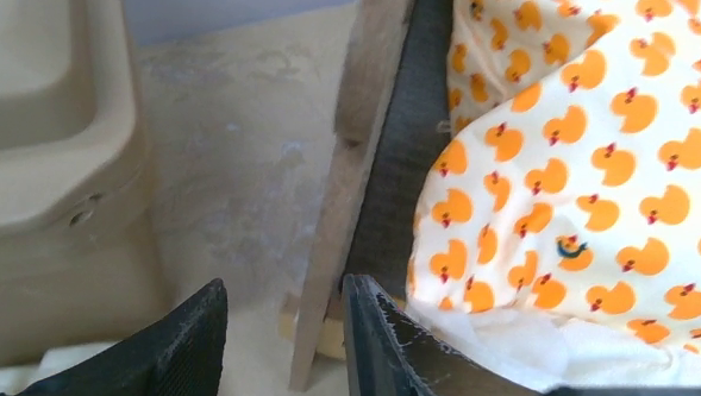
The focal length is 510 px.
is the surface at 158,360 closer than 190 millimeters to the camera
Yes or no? Yes
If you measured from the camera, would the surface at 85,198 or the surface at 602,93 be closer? The surface at 85,198
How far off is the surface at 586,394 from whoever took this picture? About 34 millimeters
